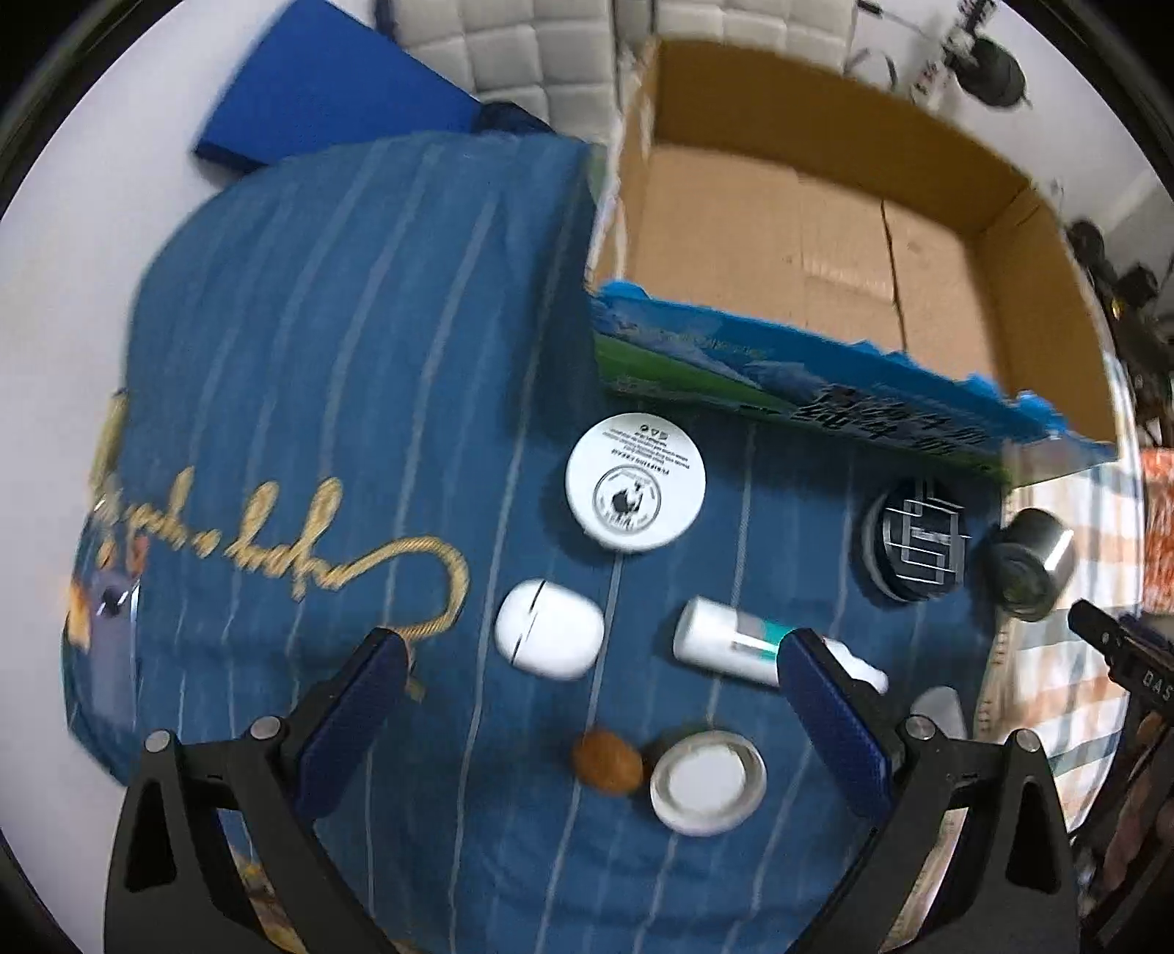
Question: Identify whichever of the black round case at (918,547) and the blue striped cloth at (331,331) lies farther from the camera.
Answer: blue striped cloth

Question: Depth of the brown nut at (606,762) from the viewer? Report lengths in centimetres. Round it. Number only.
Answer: 21

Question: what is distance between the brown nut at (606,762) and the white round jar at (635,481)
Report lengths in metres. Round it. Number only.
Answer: 0.15

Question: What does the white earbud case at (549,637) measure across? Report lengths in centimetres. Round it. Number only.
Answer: 6

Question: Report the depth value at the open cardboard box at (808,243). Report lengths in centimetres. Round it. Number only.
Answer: 28

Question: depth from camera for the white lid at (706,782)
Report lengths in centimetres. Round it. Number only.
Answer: 21

